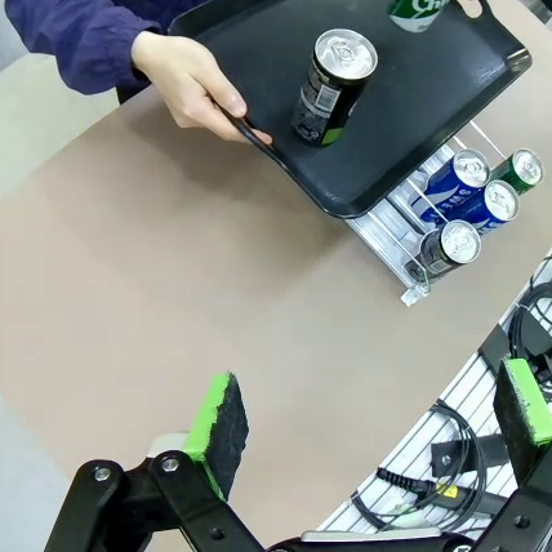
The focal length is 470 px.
[request] If a crop mistakenly cut the part of the rack at x=390, y=228 out of the photo, which half was kept, right or left?
A. left
B. right
[reply] A.
[request] Suppose a fan blew on the rack at x=390, y=228 from the side that faces away from the centre of the picture. Which way would it get pushed, right or left?
A. left
B. right
[reply] A.
